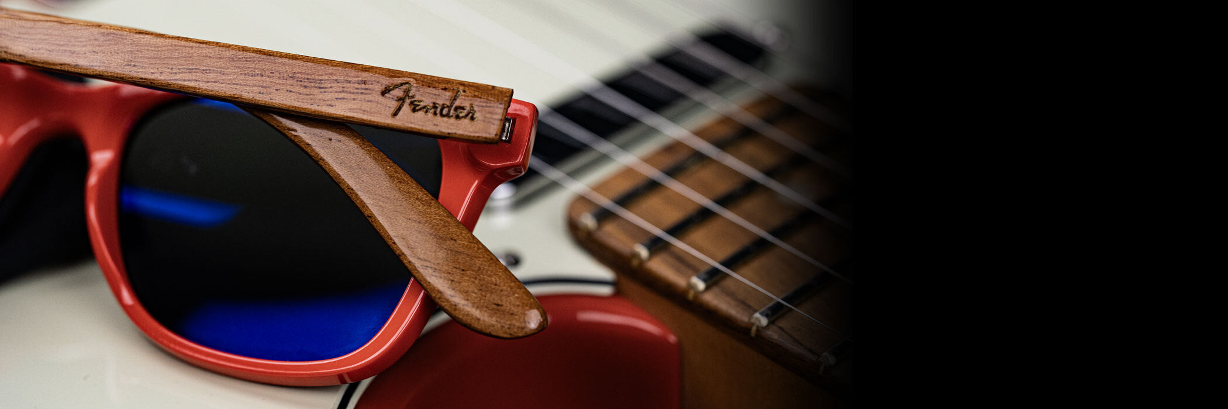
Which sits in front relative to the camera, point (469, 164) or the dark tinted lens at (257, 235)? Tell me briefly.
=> Point (469, 164) is in front.
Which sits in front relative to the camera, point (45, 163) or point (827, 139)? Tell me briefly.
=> Point (45, 163) is in front.
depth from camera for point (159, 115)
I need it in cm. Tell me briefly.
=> 16.4 centimeters or so.
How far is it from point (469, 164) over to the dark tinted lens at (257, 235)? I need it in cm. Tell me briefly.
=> It comes to 4.3 centimeters.
